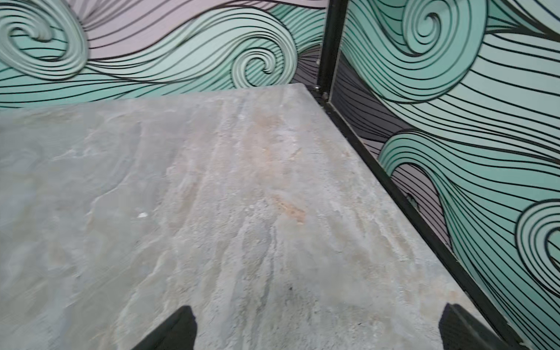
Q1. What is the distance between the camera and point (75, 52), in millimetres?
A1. 444 mm

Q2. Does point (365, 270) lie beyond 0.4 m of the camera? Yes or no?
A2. no

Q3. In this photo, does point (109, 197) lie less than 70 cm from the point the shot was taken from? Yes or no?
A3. yes

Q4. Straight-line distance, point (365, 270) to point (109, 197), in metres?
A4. 0.315 m

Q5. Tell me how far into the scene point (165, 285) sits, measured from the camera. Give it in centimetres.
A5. 26.5 cm

